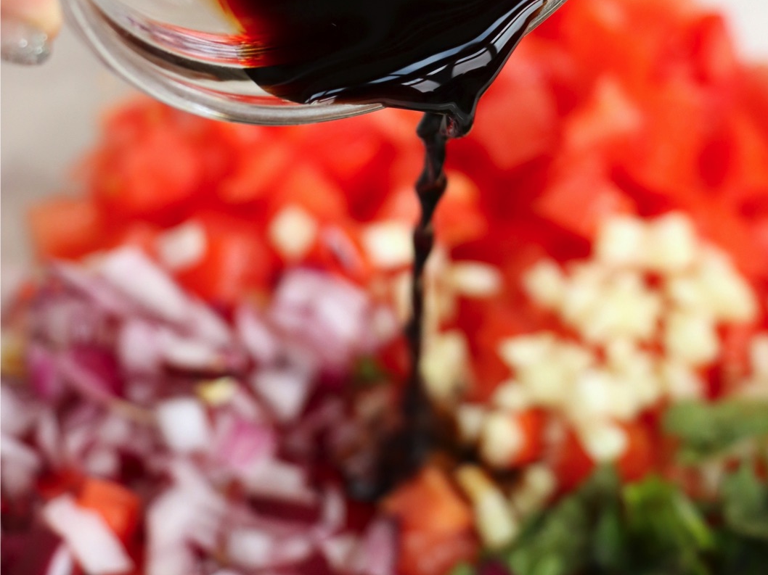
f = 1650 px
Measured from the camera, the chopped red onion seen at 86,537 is 19.9 cm away.
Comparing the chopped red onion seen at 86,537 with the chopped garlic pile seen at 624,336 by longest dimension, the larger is the chopped garlic pile.
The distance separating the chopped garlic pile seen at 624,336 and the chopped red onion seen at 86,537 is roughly 7.7 cm.
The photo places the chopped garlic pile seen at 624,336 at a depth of 22.7 cm.
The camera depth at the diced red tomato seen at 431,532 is 21.2 cm.
